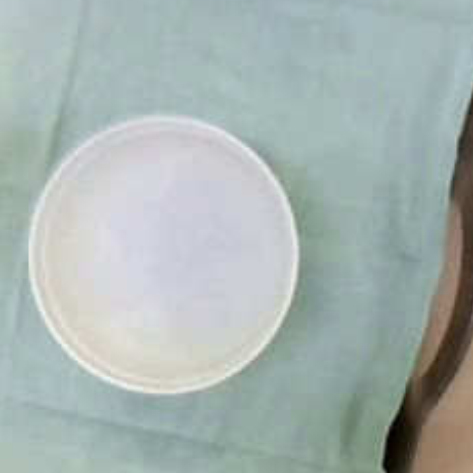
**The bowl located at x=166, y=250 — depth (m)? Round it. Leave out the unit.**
0.34

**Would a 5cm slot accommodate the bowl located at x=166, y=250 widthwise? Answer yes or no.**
no

